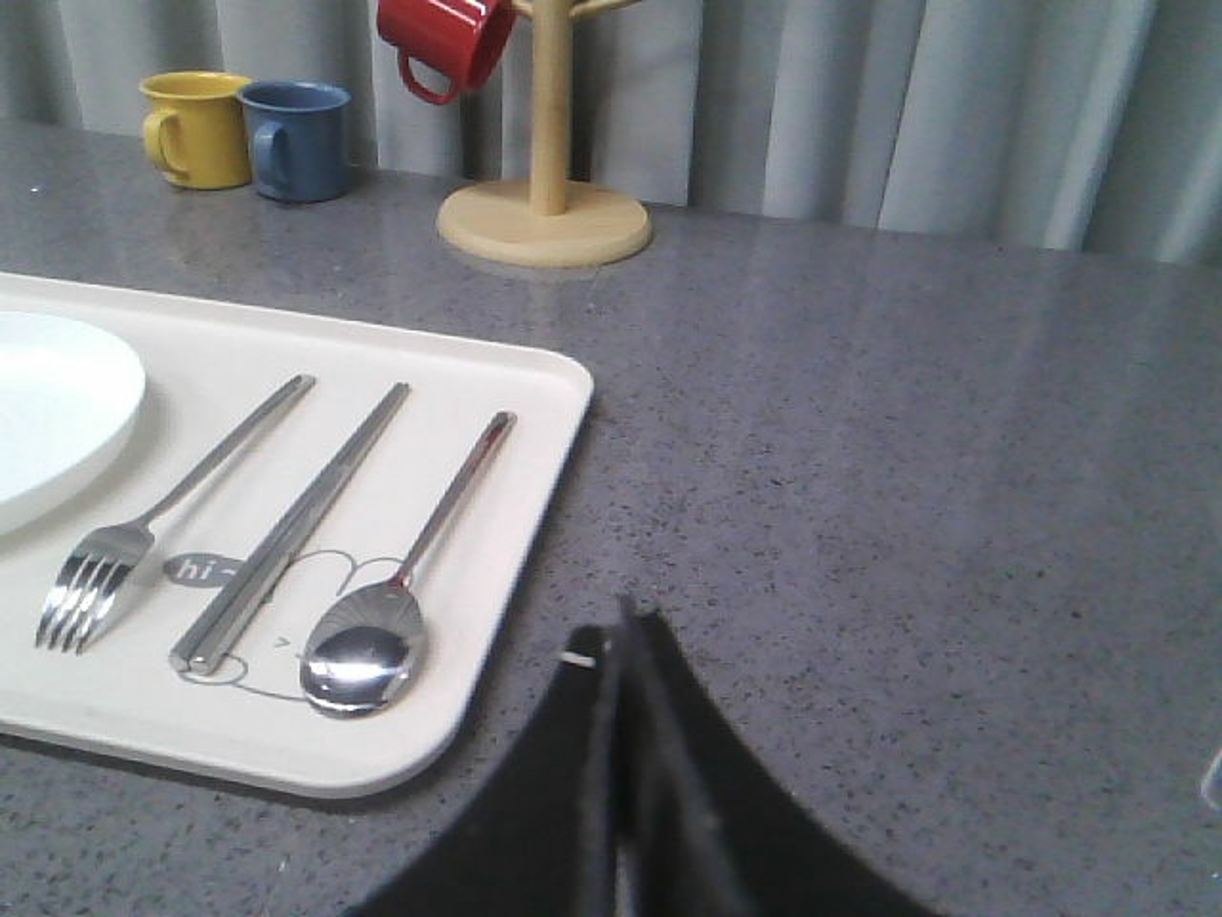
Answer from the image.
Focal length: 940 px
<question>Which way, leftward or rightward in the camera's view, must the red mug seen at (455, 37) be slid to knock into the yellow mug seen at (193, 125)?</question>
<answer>leftward</answer>
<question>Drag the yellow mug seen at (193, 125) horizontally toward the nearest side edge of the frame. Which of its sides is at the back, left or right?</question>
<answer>right</answer>
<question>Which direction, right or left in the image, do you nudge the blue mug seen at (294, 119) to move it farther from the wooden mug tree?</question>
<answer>left</answer>
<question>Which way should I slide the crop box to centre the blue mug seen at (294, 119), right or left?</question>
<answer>left</answer>
